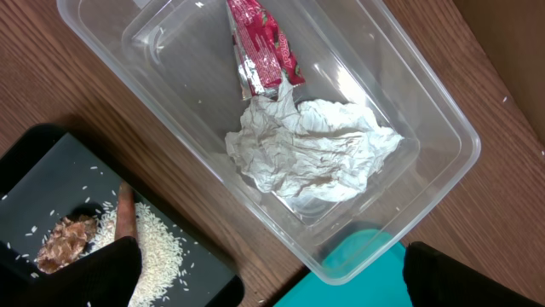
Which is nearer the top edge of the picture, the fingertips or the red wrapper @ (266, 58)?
the red wrapper @ (266, 58)
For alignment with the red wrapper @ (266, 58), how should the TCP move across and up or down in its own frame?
0.3 inches to the left and 1.5 inches up
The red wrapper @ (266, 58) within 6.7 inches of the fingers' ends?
no
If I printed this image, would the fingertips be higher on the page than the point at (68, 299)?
yes
